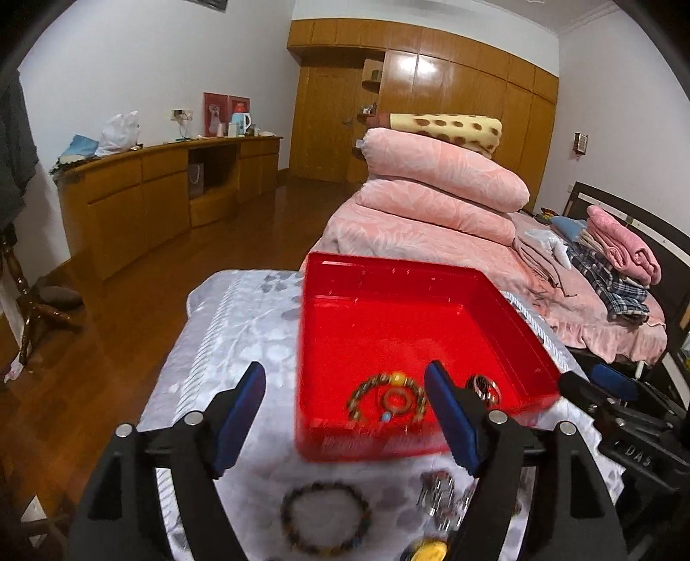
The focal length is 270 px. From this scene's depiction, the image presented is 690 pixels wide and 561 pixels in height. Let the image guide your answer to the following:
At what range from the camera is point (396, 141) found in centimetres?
79.1

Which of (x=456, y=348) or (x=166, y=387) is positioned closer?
(x=166, y=387)

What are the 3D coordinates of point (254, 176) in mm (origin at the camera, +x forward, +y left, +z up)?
(2156, 830, 1071)

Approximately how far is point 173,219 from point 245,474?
1675mm

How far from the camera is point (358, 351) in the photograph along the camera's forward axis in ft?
0.936

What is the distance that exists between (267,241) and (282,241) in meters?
0.100

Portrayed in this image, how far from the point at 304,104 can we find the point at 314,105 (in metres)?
0.165

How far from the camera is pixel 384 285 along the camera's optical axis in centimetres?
35.5

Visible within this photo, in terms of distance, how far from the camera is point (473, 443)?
0.063 m

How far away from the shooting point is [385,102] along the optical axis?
2.546 metres

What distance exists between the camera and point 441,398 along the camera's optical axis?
0.298 feet

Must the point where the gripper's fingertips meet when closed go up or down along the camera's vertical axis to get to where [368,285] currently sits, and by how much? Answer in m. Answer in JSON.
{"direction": "up", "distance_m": 0.046}

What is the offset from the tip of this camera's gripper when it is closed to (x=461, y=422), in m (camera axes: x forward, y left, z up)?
(-0.058, -0.038, -0.007)

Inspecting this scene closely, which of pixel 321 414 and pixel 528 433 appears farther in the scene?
pixel 321 414

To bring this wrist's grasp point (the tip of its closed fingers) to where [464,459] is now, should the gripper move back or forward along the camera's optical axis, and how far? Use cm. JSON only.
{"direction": "back", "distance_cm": 6.7}

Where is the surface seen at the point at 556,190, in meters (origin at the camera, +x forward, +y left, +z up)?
(2.187, -2.485, 1.219)

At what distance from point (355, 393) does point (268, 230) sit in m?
1.737

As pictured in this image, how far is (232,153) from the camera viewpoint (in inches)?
70.55

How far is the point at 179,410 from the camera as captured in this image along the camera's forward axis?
0.182 meters

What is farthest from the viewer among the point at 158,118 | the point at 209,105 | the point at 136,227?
the point at 209,105

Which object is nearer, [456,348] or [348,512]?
[348,512]

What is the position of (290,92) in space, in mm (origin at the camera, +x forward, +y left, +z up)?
(2916, 773, 2873)

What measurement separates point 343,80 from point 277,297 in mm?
3895

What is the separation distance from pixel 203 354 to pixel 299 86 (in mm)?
4190

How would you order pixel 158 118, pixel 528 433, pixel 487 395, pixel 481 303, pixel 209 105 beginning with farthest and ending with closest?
1. pixel 209 105
2. pixel 158 118
3. pixel 481 303
4. pixel 487 395
5. pixel 528 433

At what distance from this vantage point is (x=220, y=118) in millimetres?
1920

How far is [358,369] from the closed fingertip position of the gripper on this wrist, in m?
0.141
